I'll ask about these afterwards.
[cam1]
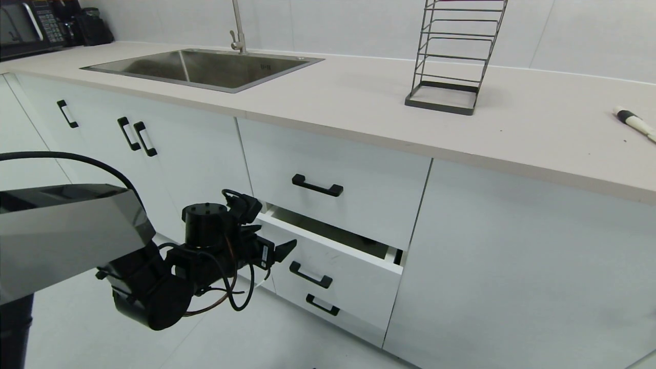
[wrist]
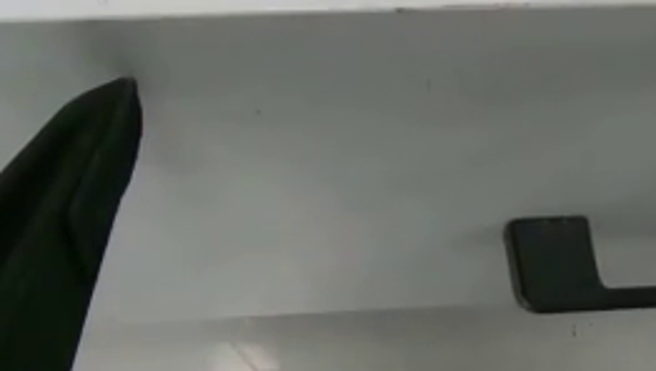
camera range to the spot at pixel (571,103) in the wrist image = 14 cm.
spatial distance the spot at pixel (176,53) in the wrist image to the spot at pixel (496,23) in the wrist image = 5 cm.
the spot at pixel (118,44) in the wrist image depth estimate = 12 cm.
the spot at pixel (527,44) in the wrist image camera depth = 12 cm.
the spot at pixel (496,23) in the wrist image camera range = 11 cm.
